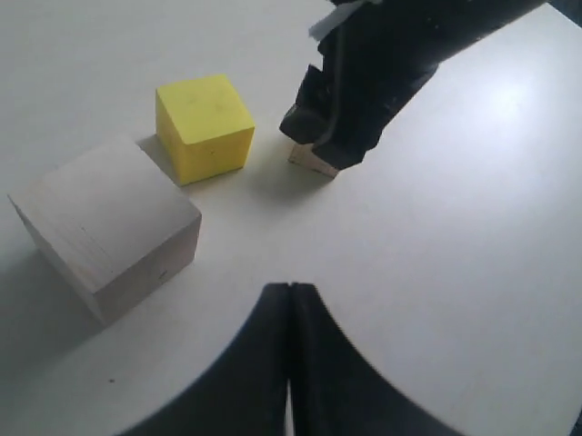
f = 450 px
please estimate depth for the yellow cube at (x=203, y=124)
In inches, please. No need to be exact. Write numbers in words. Fourteen inches.
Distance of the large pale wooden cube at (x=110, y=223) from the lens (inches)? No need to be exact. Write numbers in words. Eleven inches.
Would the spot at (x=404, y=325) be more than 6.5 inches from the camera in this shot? Yes.
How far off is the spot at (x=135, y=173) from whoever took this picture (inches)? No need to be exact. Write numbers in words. Eleven inches.
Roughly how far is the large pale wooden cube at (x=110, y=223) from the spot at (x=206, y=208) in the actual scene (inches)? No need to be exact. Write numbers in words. Five inches.
